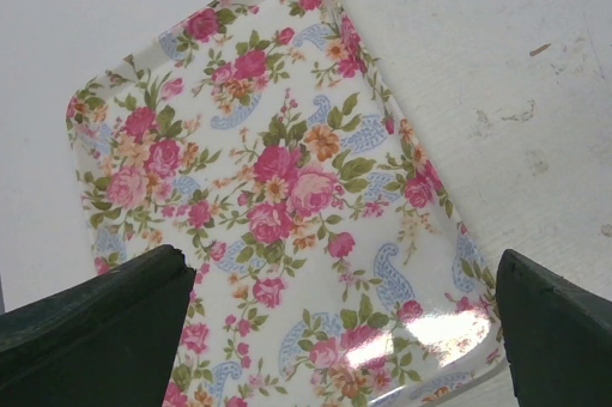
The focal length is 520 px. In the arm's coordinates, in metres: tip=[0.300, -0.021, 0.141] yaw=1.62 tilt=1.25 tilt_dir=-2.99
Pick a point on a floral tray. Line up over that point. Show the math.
Floral tray: at (254, 163)
Where the gripper would land: (424, 315)
Gap right in the picture ≈ -0.104 m
Gap up in the picture ≈ 0.097 m
Picture right, in the arm's axes = (cos(yaw), sin(yaw)) = (cos(1.62), sin(1.62)) = (-0.049, 0.999)
Picture up, in the arm's axes = (-sin(yaw), cos(yaw)) = (-0.999, -0.049)
Move = gap right × picture right + gap up × picture up = -0.104 × (-0.049, 0.999) + 0.097 × (-0.999, -0.049) = (-0.092, -0.109) m
Goal = tip + move = (0.300, -0.021) + (-0.092, -0.109) = (0.208, -0.130) m
Distance to move = √((-0.092)² + (-0.109)²) = 0.143 m
Lined up before moving (within 0.02 m)? 0.143 ≥ 0.02, so no
